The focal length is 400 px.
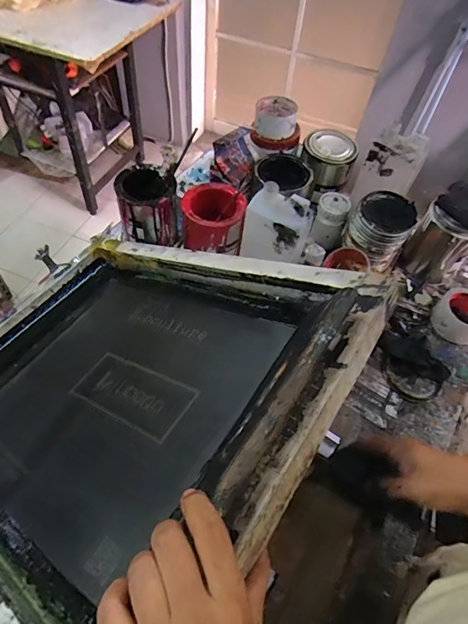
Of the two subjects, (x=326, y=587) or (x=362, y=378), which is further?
(x=362, y=378)

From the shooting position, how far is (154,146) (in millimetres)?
2381

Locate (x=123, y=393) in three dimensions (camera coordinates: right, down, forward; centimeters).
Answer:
(-13.4, 9.9, 48.4)

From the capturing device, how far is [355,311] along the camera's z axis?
412 millimetres

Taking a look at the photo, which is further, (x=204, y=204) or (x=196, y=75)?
(x=196, y=75)

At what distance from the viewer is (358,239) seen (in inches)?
29.39

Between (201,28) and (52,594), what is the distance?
2.386 metres

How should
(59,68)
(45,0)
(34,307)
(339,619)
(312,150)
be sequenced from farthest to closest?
(45,0)
(59,68)
(312,150)
(34,307)
(339,619)

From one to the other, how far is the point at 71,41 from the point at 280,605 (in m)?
1.854

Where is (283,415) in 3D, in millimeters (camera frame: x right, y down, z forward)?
(39, 80, 311)

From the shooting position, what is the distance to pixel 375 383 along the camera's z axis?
0.694m

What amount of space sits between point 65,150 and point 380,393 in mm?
1819

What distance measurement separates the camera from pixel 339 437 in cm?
62.8

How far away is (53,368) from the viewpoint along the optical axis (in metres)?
0.566

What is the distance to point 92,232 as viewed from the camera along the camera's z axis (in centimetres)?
201.2

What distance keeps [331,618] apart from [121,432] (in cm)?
36.8

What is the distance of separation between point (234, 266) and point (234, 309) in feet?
0.192

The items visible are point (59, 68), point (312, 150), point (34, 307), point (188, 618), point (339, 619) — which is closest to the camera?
point (188, 618)

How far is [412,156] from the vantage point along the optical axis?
715mm

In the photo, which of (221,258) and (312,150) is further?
(312,150)

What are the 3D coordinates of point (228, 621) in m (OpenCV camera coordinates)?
(-0.003, 0.176, 0.226)

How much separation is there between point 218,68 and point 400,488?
2365mm

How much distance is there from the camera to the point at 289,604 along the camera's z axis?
516mm
